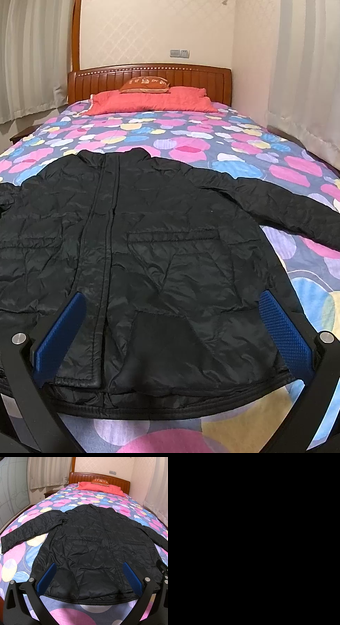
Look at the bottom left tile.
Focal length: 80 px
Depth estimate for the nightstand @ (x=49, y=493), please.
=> 145.9 cm.
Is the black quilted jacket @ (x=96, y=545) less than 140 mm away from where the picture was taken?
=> No.
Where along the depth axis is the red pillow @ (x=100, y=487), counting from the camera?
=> 120.3 cm.
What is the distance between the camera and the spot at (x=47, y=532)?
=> 35.4 cm.
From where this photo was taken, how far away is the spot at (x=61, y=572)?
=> 20.2 cm.
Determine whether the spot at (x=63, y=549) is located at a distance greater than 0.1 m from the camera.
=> Yes.
